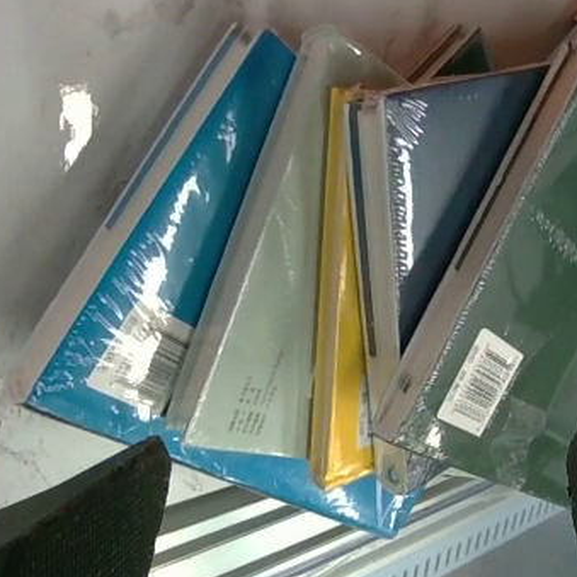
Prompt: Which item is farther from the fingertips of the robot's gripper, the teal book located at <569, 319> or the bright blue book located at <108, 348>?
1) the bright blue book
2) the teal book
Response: 2

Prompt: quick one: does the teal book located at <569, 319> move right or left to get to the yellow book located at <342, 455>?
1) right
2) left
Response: 2

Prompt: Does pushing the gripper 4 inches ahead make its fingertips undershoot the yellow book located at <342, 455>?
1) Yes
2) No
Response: 2

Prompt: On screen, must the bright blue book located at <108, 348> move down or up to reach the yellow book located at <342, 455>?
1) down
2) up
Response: 1

